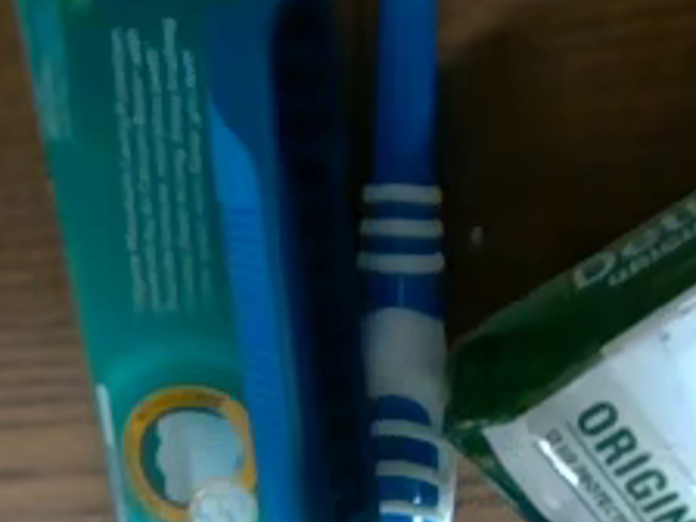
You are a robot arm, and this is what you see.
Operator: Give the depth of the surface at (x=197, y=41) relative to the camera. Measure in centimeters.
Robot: 10.2 cm.
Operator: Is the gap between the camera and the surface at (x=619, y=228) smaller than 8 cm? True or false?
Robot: False.
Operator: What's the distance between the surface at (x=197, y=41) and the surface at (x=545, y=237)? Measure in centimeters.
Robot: 4.4 cm.
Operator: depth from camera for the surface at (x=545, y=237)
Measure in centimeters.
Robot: 11.3 cm.
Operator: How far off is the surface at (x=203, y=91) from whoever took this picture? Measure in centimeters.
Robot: 10.2 cm.
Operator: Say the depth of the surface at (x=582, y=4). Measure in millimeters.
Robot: 106 mm.
